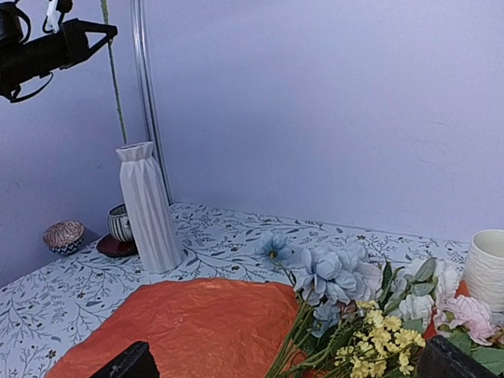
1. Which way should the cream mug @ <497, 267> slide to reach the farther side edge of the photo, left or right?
left
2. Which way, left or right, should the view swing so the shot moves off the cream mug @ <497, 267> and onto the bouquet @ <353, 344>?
left
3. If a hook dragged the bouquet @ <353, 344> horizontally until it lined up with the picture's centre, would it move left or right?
left
